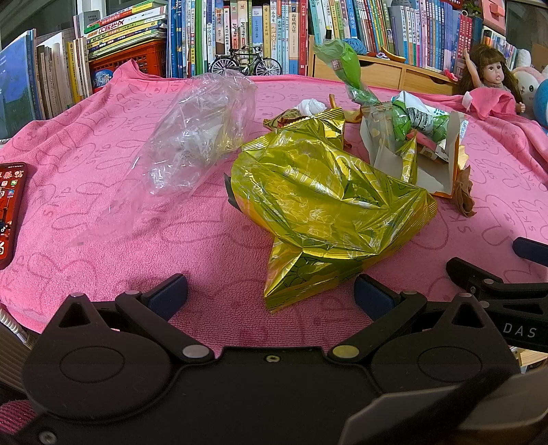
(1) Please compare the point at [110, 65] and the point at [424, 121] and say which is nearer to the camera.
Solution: The point at [424, 121].
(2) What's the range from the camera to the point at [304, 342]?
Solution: 126 mm.
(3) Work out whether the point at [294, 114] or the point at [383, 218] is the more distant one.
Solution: The point at [294, 114].
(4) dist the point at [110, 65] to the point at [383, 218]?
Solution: 710 mm.
